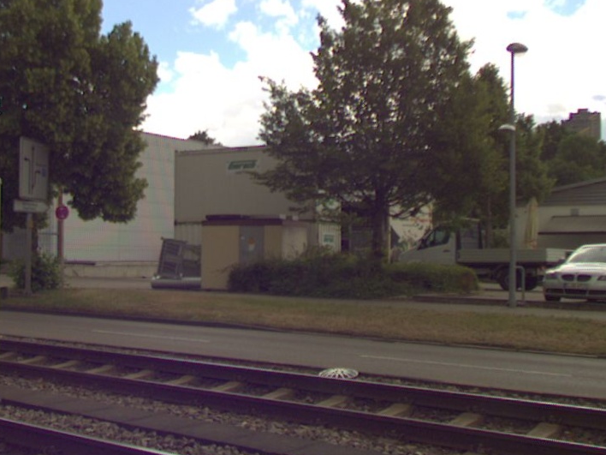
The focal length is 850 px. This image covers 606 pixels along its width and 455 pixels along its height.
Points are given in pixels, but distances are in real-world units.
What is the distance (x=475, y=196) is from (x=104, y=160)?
1081 cm

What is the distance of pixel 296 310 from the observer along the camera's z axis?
67.3ft

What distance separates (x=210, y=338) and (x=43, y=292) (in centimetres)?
1082

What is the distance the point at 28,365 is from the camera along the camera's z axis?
35.2 feet

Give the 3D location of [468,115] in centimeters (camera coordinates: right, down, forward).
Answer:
(435, -294, 2386)

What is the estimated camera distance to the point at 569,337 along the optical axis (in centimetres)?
1599

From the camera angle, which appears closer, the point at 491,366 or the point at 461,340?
the point at 491,366

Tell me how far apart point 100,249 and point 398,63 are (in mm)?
35539

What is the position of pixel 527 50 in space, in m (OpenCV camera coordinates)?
(5.15, -4.01, 20.94)

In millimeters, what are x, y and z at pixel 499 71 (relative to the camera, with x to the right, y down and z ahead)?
(9131, -7188, 42303)

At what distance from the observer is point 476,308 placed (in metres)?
21.3

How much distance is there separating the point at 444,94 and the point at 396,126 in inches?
79.6

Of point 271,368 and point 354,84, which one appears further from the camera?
point 354,84

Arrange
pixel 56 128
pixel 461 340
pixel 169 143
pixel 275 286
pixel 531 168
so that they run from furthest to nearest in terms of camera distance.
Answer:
pixel 169 143 → pixel 531 168 → pixel 275 286 → pixel 56 128 → pixel 461 340

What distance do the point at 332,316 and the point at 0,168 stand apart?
466 inches

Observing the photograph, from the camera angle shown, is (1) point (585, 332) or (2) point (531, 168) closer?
(1) point (585, 332)

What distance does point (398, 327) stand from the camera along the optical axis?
17701 millimetres

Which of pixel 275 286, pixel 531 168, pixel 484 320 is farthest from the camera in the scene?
pixel 531 168

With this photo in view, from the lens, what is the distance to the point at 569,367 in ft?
43.6

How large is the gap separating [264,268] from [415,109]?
7.00 metres

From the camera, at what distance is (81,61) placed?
24.1 m

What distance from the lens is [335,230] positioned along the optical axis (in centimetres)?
3281

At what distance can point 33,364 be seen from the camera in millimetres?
10749
